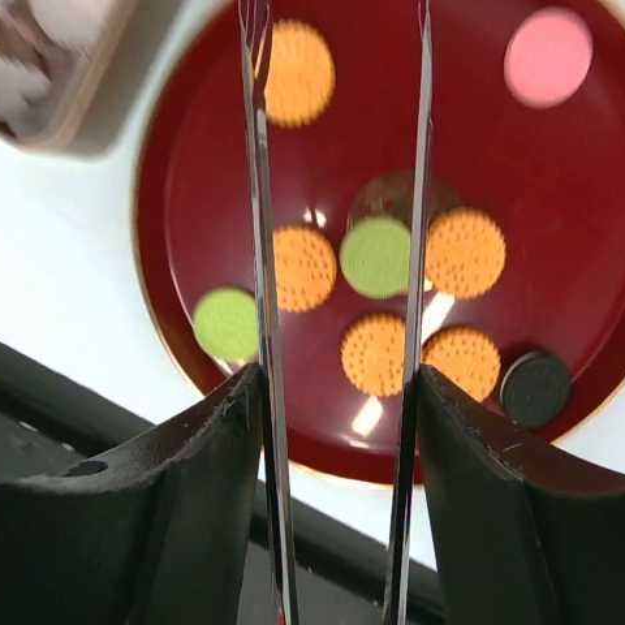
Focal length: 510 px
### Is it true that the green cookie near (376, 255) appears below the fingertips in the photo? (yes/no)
No.

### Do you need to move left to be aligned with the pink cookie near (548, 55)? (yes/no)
no

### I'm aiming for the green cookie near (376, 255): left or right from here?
It's right for the green cookie near (376, 255).

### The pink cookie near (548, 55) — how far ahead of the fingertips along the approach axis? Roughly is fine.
20 cm along the approach axis.

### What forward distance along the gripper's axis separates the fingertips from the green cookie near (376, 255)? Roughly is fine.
13 cm from the fingertips.

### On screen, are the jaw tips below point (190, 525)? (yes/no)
No.

